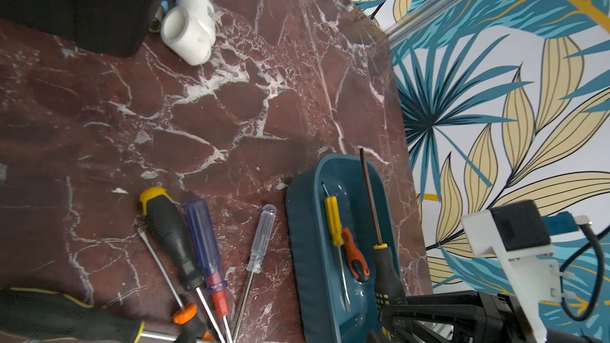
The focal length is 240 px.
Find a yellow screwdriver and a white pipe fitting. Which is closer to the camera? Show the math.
Yellow screwdriver: at (330, 201), depth ≈ 35.2 cm
White pipe fitting: at (188, 26), depth ≈ 21.2 cm
Depths: 21.2 < 35.2
Answer: white pipe fitting
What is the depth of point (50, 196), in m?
0.170
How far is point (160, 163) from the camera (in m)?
0.223
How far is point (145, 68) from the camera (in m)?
0.226
